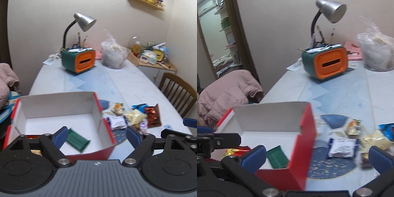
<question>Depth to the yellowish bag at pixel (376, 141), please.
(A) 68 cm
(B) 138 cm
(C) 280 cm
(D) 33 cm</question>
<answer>D</answer>
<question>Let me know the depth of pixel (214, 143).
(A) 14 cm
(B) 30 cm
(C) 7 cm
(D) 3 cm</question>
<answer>A</answer>
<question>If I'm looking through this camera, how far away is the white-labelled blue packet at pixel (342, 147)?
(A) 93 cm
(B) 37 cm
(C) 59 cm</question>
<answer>B</answer>
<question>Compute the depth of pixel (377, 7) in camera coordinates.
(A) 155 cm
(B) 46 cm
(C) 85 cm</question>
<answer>C</answer>
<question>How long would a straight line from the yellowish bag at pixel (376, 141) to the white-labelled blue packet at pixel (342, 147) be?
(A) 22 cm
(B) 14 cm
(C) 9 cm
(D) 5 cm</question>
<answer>C</answer>
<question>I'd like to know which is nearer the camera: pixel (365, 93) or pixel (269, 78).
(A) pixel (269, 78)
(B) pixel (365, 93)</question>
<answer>B</answer>
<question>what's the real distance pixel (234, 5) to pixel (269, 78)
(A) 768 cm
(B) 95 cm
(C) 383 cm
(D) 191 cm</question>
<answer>D</answer>
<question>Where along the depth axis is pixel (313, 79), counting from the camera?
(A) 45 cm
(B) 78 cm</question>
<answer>B</answer>
